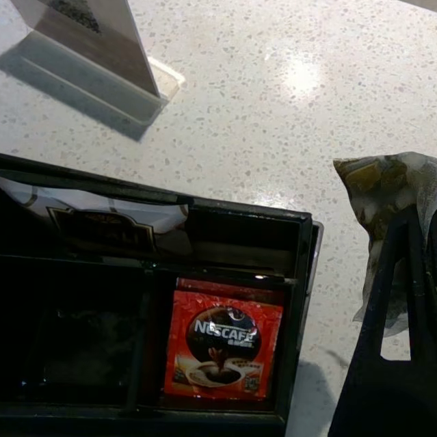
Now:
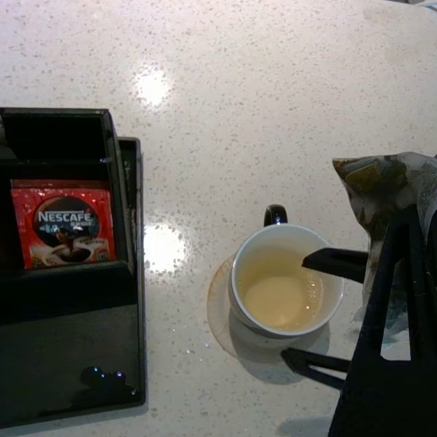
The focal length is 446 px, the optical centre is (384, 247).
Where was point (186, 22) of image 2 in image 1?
[402, 75]
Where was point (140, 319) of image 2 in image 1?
out of view
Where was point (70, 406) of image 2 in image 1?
out of view
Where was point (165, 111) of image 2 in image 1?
hidden
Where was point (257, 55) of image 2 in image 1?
out of view
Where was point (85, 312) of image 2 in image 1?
out of view
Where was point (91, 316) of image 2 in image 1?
out of view
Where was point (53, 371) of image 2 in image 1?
out of view
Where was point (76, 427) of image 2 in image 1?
out of view
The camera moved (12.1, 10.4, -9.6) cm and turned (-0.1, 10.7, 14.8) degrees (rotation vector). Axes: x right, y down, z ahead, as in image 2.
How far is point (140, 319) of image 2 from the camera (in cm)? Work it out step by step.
In image 1: out of view, so can't triangulate
Depth by eye ≈ 37.4 cm
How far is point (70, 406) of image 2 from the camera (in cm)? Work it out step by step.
In image 1: out of view, so can't triangulate
Depth by eye ≈ 34.7 cm
